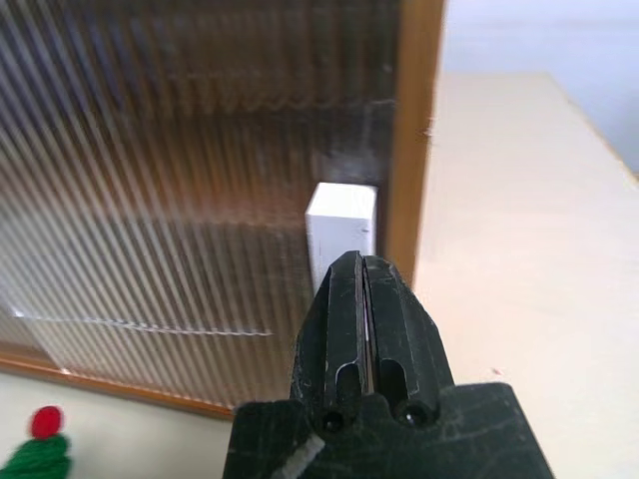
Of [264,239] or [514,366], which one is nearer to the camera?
[264,239]

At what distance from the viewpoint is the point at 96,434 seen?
0.210m

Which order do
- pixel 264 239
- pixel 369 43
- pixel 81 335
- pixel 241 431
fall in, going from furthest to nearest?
pixel 81 335 → pixel 264 239 → pixel 369 43 → pixel 241 431

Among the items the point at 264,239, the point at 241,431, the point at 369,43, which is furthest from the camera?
the point at 264,239

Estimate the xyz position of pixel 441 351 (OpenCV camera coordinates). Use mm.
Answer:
(23, 21, 72)

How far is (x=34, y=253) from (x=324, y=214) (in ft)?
0.498

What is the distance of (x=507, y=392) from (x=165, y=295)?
0.154 meters

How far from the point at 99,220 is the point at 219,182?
0.061 meters

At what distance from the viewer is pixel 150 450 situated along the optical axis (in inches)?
7.97

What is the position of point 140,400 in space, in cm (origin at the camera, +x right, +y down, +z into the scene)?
(-10.3, 9.4, 22.4)

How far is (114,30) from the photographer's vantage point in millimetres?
112

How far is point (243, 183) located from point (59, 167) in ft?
0.244

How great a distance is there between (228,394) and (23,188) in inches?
5.52

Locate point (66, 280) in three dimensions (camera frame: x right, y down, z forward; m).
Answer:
(-0.124, 0.020, 0.189)

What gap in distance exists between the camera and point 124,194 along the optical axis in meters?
0.148

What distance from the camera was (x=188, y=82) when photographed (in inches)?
4.58

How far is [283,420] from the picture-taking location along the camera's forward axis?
60mm

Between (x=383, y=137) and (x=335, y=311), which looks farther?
(x=383, y=137)

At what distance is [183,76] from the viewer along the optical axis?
116mm

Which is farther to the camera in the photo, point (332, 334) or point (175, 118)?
point (175, 118)

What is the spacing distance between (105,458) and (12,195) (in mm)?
141

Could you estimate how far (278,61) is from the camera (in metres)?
0.108

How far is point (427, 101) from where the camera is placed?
0.335 ft
